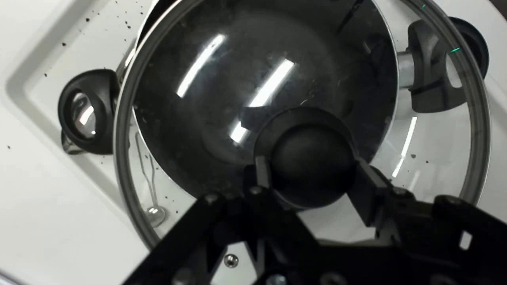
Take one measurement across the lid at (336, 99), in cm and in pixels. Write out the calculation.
Real size ~ 25.3 cm
Opposite edges: (115, 131), (481, 79)
Size in pixels = sqrt((481 - 115)**2 + (131 - 79)**2) = 370 px
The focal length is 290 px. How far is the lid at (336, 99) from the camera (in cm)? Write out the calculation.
Depth = focal length * real size / size in pixels = 290 * 25.3 / 370 = 19.8 cm
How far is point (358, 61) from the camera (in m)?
0.208
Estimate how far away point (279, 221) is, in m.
0.099
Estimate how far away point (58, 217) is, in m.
0.425
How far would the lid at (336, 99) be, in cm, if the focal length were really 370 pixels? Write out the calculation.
Depth = focal length * real size / size in pixels = 370 * 25.3 / 370 = 25.3 cm
